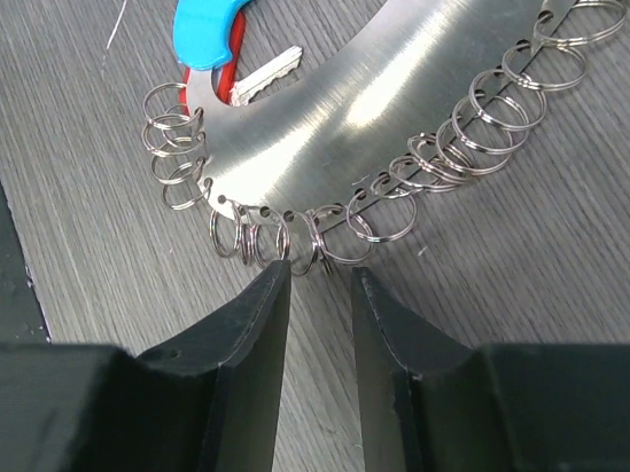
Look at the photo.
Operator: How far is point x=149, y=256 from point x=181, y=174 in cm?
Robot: 3.7
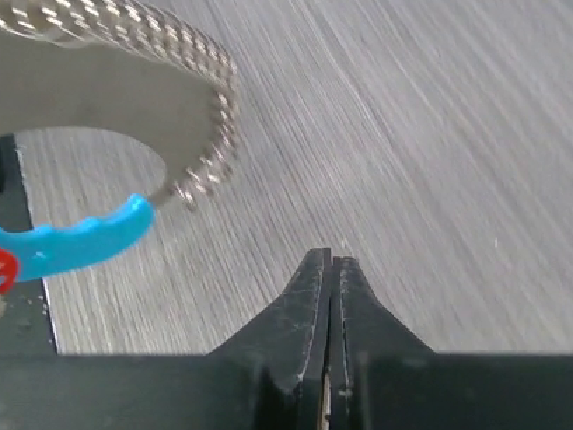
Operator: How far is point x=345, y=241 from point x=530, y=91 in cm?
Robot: 15.1
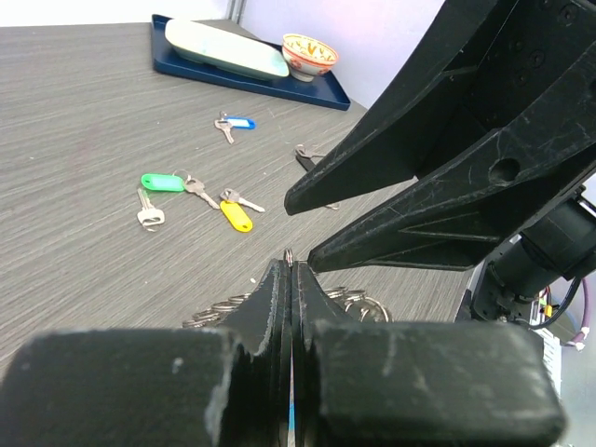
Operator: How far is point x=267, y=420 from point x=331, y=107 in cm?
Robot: 67.9
